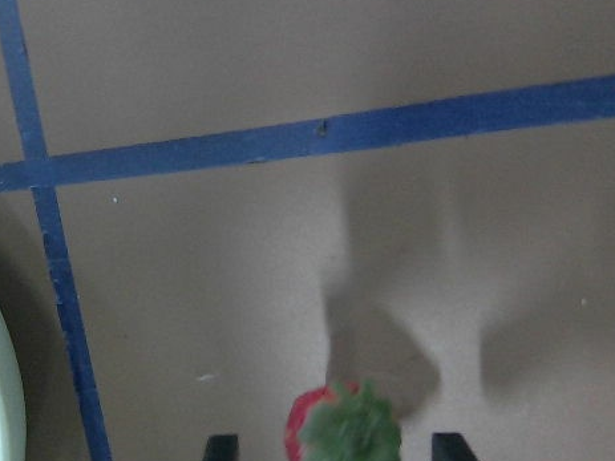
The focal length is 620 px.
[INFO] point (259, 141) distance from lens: 18 cm
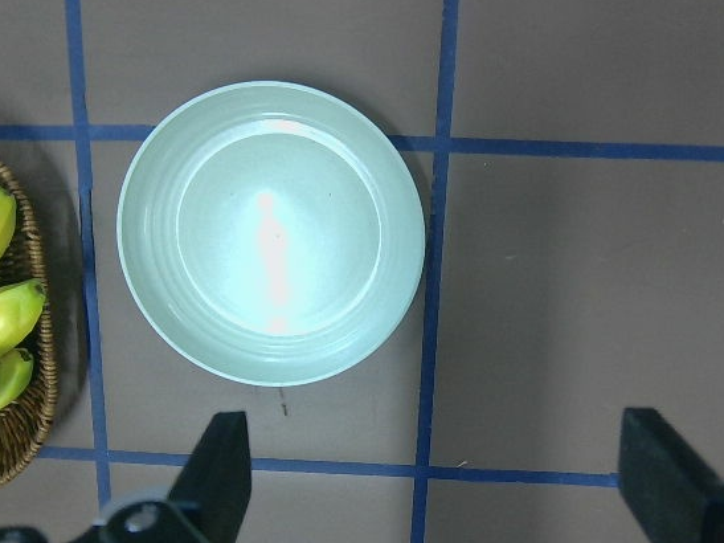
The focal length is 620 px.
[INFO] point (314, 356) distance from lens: 42 cm
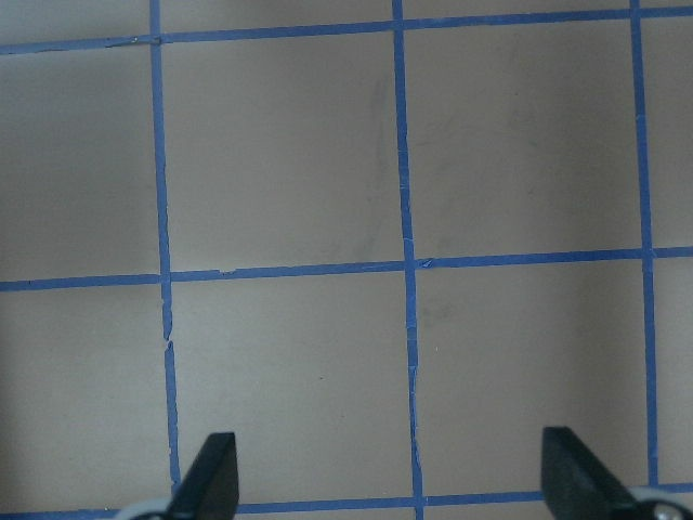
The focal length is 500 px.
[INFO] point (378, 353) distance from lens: 50 cm
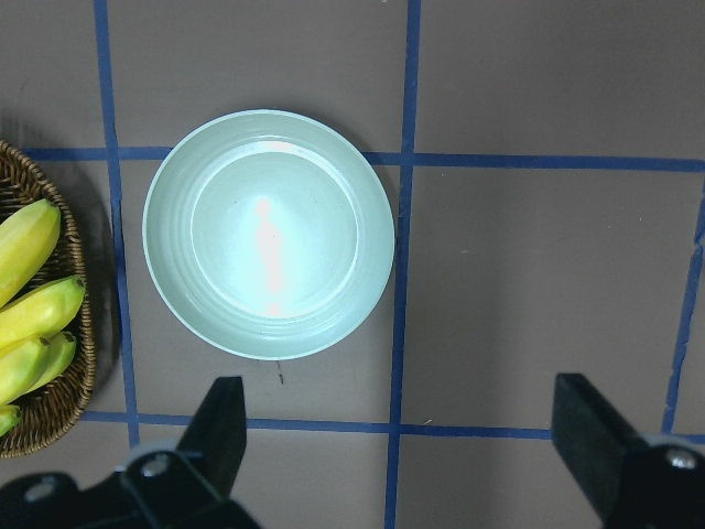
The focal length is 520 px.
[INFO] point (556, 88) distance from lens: 39 cm
